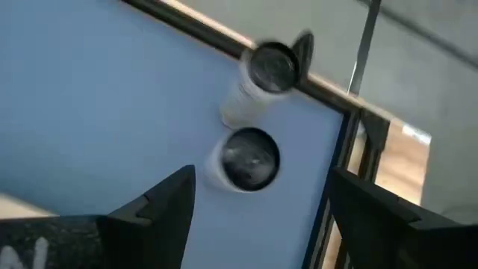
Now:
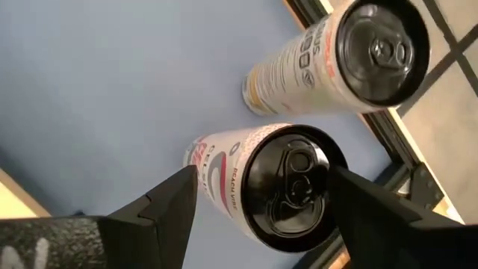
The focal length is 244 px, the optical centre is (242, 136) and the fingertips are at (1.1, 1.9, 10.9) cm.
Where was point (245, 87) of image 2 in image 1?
[221, 115]
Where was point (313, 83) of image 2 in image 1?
[251, 96]
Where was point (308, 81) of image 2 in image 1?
[248, 96]
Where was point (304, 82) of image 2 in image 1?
[247, 98]
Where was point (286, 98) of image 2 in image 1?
[243, 111]
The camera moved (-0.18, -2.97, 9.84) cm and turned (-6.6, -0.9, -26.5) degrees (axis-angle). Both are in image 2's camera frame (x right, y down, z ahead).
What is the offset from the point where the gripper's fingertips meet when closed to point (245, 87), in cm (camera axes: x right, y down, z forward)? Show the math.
Match in image 1: (221, 115)
Lens distortion: small
With the camera's turn undone = (221, 115) rotated by (6.6, 0.9, 26.5) degrees = (243, 81)
Shift in y = 81 − 87 = -6 px, too small to triangulate
Estimated depth ≈ 22.7 cm
Right of the camera = (x − centre x) × depth ÷ focal length = (245 − 242) × 22.7 ÷ 244 = 0.3 cm
Down from the camera = (y − centre y) × depth ÷ focal length = (87 − 136) × 22.7 ÷ 244 = -4.6 cm
Offset = (right, down, depth) − fingertips = (0.3, -4.6, 22.7) − (1.1, 1.9, 10.9) = (-0.8, -6.5, 11.8) cm
Between the fingers? no
